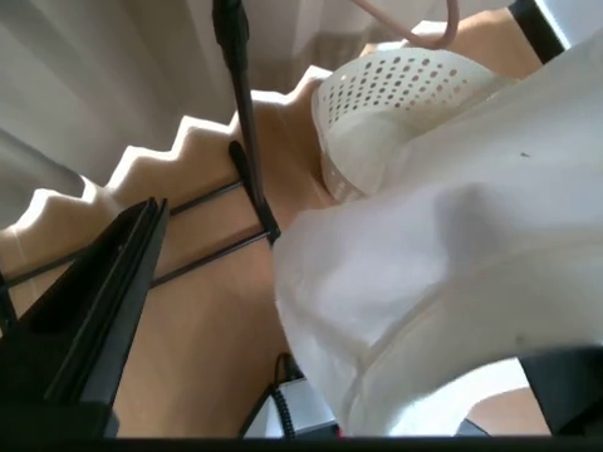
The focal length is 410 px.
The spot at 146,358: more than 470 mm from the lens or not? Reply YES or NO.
YES
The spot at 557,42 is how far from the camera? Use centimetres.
131.0 cm
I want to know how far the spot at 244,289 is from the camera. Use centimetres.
115.7 cm
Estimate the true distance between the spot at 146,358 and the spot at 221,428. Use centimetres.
27.6 cm
